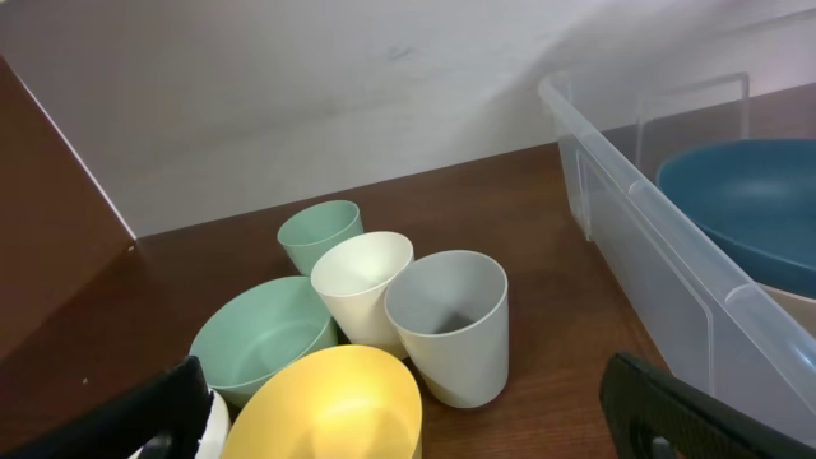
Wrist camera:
As seen from the camera, a string stretched from the gripper to the blue-green cup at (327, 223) would run in which direction, right or left?
Answer: left
Would nudging the blue-green cup a little to the left in the camera's view make the gap between the blue-green cup and the gripper larger or smaller?
Answer: larger
